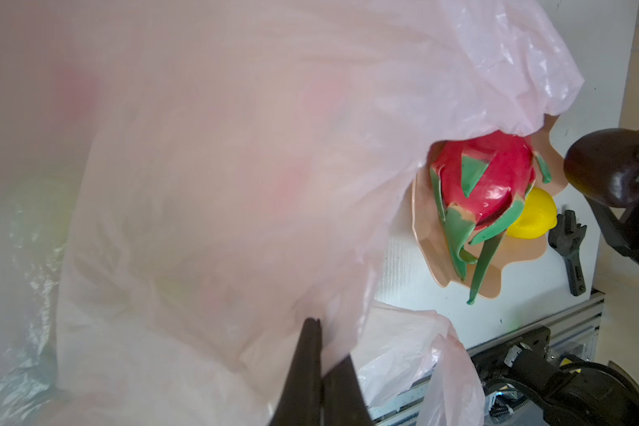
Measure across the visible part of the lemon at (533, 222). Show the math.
Physical size ≈ 5.8 cm
Endpoints: (524, 238), (550, 195)
Apparent size = sqrt((550 - 524)^2 + (238 - 195)^2) = 50 px
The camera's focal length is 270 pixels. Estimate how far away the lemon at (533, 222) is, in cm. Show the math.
Depth = focal length * physical size / apparent size = 270 * 5.8 / 50 = 31.3 cm
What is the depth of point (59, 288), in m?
0.206
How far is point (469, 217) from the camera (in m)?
0.294
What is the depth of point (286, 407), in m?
0.062
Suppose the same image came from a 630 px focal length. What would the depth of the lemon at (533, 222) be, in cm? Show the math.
Depth = focal length * physical size / apparent size = 630 * 5.8 / 50 = 73.1 cm
